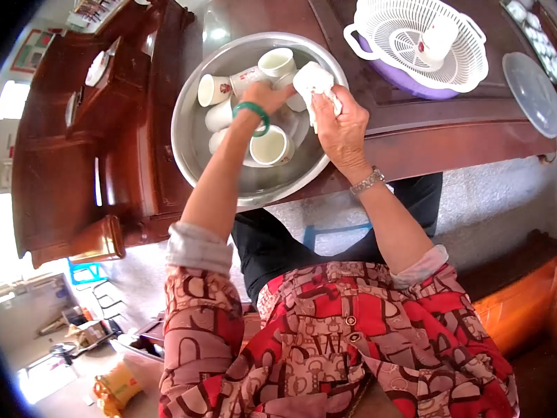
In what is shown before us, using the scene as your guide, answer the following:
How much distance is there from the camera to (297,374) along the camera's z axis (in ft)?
0.52

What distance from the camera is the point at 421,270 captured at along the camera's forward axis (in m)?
0.22

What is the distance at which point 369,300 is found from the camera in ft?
0.74

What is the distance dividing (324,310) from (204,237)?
15.8 centimetres

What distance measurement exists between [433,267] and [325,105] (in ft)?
0.83

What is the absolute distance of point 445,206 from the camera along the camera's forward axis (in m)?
0.76

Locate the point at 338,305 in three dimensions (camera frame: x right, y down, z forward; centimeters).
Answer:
(6.9, 11.4, 22.7)

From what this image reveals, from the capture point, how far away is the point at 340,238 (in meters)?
0.92

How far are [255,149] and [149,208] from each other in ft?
2.18

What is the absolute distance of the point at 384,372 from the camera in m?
0.12

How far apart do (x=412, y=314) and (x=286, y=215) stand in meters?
0.80

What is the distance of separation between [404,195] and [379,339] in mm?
366

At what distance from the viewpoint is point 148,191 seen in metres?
0.79

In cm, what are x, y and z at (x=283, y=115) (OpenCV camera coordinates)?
(0.8, -18.6, 40.1)

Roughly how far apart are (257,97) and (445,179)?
910 mm

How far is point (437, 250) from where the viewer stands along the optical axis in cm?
22.4

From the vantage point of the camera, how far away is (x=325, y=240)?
946mm

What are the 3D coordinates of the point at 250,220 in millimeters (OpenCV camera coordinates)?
(-72, 28, 545)
